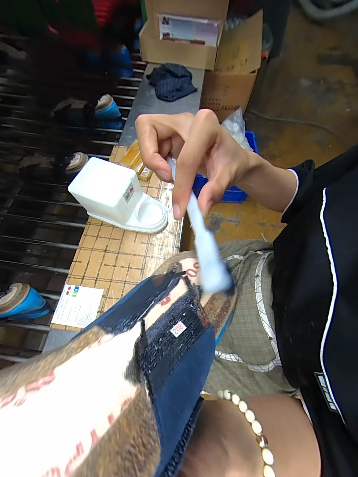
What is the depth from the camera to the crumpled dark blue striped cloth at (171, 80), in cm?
61.8
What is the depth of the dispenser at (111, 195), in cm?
37.4
